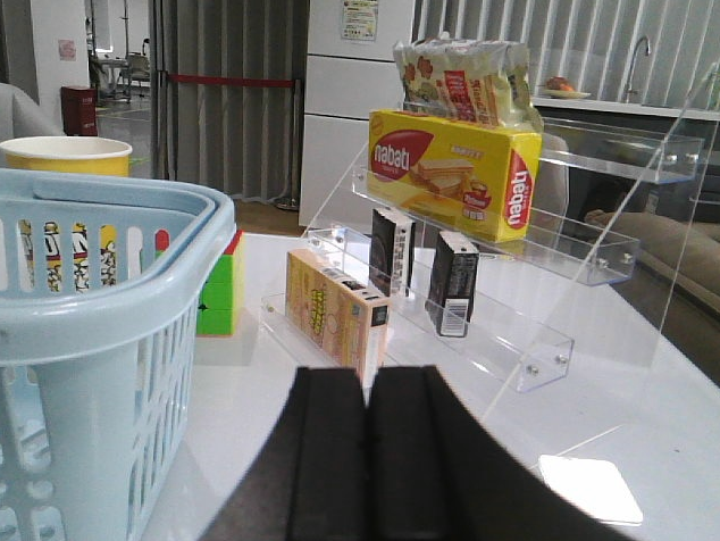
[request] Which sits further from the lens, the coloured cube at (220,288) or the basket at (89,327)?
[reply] The coloured cube
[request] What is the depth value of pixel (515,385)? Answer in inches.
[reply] Roughly 15.1 in
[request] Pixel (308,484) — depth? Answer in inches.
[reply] Roughly 3.1 in
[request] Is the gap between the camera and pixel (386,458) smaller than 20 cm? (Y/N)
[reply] Y
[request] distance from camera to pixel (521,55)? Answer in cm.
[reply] Roughly 47.7 cm
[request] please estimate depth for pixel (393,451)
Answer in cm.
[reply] Roughly 8.9 cm
